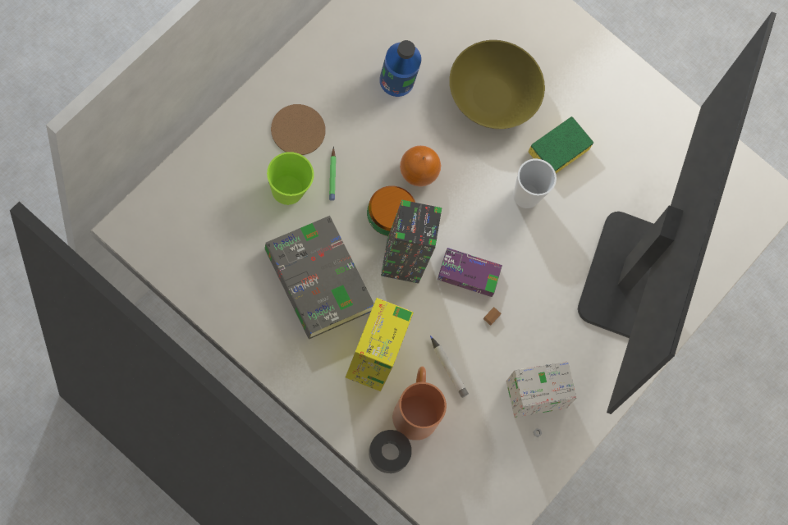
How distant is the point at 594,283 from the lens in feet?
9.549

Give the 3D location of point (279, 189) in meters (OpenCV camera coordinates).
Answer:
(-0.201, -0.129, 2.898)

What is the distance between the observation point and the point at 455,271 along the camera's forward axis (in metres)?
2.871

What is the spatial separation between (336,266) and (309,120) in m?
0.289

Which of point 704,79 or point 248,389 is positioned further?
point 704,79

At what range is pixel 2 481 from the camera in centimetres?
348.0

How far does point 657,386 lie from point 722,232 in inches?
32.24

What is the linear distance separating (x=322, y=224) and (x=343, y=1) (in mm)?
453

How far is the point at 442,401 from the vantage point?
8.973 ft

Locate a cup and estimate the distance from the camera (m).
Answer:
(290, 177), 2.907 m

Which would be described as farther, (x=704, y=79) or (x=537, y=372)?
(x=704, y=79)

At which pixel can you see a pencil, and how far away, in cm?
(332,175), 291.3 cm

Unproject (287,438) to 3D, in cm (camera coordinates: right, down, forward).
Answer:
(-23.1, 38.2, 358.6)

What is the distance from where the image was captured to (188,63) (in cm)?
274.9

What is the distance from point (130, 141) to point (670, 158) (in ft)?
3.205

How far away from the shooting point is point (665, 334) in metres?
2.449

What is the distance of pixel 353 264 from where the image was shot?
2838 millimetres

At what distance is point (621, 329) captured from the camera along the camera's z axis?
289.0 centimetres

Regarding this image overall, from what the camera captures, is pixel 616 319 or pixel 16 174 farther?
pixel 16 174
